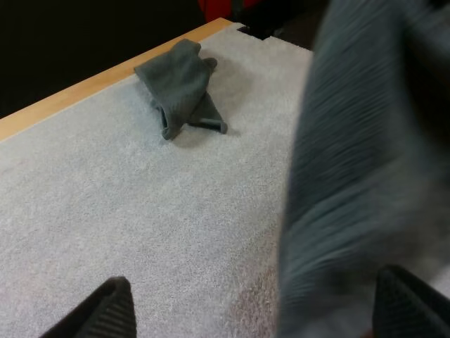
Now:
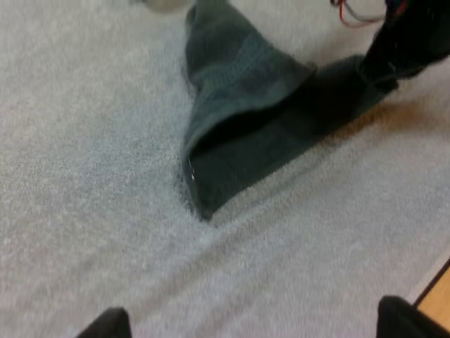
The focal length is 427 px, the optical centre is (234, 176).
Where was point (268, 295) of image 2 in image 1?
out of view
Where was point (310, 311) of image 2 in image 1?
out of view
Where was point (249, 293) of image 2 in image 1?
out of view
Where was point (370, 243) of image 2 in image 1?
out of view
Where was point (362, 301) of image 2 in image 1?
out of view
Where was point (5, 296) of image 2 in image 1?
out of view
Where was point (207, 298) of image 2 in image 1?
out of view
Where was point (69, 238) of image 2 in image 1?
out of view
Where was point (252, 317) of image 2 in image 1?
out of view
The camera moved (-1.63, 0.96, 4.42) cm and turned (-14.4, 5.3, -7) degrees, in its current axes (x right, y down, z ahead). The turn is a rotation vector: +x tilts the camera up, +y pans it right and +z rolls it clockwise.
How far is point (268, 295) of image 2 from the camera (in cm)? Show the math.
Same point in image 1: out of view, so can't triangulate
Estimated depth: about 36.9 cm
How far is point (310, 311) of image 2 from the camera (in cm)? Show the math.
Same point in image 1: out of view, so can't triangulate
Estimated depth: about 36.7 cm
